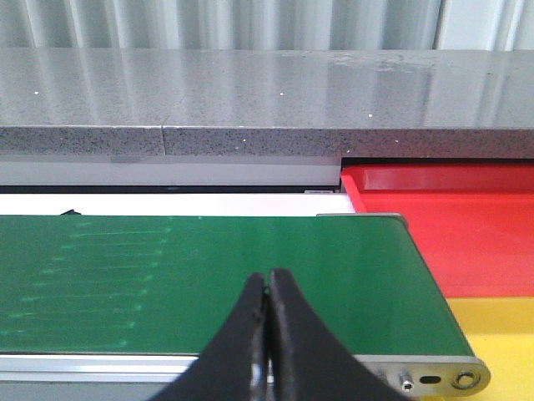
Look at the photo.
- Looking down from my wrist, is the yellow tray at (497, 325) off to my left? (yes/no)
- no
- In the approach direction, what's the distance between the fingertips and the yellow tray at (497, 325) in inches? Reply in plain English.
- Estimated 6.9 inches.
